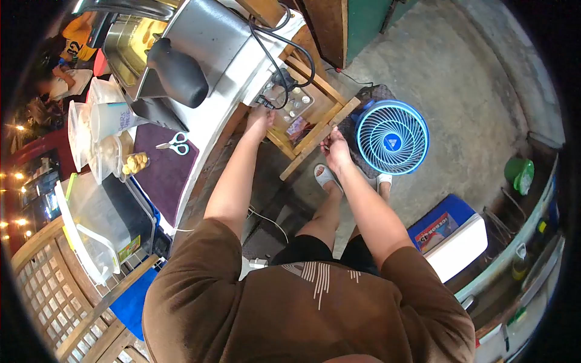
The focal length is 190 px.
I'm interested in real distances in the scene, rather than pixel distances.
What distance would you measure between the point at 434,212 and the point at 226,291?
160.0cm

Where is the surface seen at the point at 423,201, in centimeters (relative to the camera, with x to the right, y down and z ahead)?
(98.8, 7.9, 110.2)

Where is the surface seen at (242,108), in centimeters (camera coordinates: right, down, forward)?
(-9.5, -17.1, 35.4)

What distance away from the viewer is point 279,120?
0.571 m

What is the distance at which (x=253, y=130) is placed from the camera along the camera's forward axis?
407mm

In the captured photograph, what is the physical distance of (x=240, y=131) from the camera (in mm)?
453

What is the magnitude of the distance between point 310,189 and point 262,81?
3.109 feet

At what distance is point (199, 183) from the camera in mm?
467

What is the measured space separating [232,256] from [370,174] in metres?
0.586

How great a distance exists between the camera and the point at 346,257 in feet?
2.092

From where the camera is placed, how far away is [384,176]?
1.041 m

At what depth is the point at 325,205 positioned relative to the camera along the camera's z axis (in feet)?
3.266

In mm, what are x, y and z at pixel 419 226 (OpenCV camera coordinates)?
(989, 269, 1142)

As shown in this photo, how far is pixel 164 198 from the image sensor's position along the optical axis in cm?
45.1

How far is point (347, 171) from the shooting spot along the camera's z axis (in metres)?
0.417

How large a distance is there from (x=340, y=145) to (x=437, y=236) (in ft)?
3.223

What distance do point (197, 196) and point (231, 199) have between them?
22.3cm
